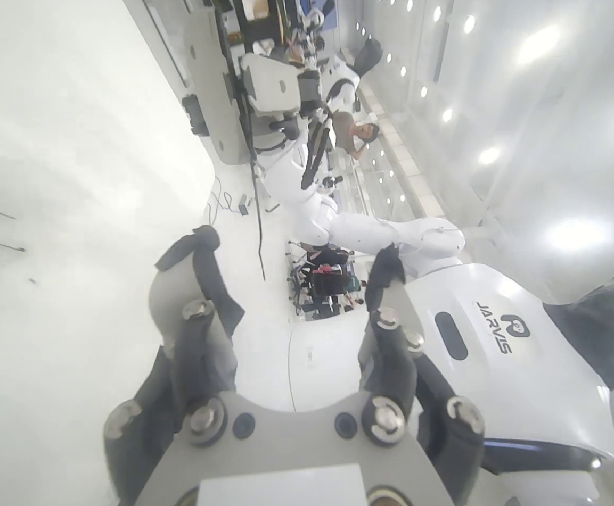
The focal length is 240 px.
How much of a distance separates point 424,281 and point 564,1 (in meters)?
5.237

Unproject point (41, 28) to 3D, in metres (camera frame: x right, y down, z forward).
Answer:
(-0.343, -0.289, 0.302)

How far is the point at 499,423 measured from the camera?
0.969 ft

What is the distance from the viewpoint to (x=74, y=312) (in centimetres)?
28.8

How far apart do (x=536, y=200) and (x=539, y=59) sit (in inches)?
79.71

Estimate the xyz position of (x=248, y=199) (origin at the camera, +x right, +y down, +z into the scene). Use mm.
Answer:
(-683, -621, 2764)

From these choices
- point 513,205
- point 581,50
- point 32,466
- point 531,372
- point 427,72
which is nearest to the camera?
point 32,466

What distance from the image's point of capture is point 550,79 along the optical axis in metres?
3.474

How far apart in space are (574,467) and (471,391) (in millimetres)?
140

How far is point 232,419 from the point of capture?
5.9cm

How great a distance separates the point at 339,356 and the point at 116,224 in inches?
16.49

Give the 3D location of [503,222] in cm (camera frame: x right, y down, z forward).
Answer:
(374.9, -58.6, 464.8)

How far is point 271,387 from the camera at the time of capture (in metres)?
0.393

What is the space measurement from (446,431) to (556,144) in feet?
17.440

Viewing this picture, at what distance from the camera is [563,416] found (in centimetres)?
28.4

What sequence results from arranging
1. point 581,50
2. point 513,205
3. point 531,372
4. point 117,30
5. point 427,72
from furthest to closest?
1. point 427,72
2. point 513,205
3. point 581,50
4. point 117,30
5. point 531,372

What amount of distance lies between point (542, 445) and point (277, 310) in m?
3.172

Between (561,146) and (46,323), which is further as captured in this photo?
(561,146)

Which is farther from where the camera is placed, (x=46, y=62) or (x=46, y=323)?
(x=46, y=62)

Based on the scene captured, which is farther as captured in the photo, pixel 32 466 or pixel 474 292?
pixel 474 292

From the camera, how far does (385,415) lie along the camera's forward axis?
5.9cm

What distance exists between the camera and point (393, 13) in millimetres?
5636

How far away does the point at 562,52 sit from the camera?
10.818 feet
